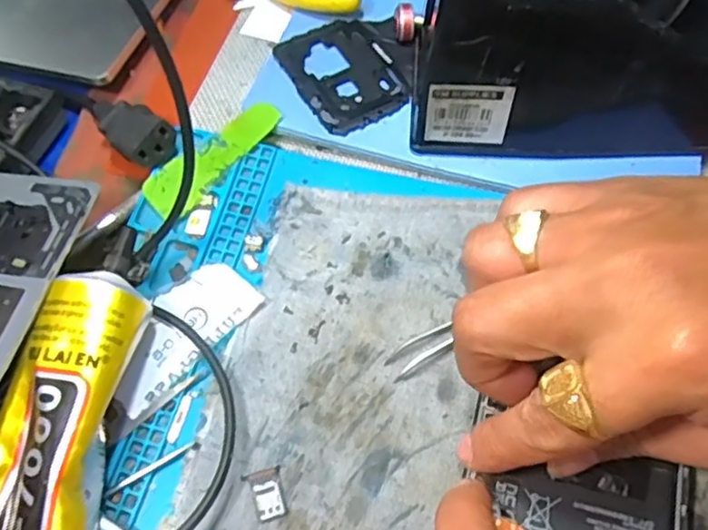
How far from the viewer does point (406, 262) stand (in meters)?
0.272

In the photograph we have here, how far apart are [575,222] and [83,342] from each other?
0.168 m

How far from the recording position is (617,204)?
198mm

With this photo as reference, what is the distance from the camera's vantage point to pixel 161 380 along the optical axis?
252 mm

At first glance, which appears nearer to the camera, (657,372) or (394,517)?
(657,372)

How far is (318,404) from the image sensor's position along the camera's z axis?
0.815 feet

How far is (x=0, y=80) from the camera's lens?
1.046ft

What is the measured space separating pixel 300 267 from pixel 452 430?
9.2 centimetres

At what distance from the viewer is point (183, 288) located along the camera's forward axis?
0.879 feet

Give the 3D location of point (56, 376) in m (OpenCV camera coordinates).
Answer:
(-0.101, 0.038, 0.219)

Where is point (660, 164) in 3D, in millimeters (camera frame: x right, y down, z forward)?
(136, -45, 286)

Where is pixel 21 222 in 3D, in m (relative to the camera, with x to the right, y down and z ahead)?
(-0.134, -0.017, 0.259)

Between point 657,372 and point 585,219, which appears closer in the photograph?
point 657,372

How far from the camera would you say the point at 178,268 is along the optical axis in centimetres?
27.6

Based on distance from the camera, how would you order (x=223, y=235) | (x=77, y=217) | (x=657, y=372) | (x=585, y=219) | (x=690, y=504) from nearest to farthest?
(x=657, y=372) → (x=585, y=219) → (x=690, y=504) → (x=77, y=217) → (x=223, y=235)

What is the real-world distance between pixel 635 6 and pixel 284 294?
0.568 feet

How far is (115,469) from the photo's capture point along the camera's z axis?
9.46 inches

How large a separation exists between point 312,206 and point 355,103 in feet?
0.192

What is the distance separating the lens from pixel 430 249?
27.2 centimetres

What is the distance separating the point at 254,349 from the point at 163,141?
10.5 cm

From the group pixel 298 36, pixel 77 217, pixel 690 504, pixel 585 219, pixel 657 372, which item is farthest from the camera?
pixel 298 36

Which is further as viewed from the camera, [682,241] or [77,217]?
[77,217]

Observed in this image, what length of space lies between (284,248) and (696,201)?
0.515 feet
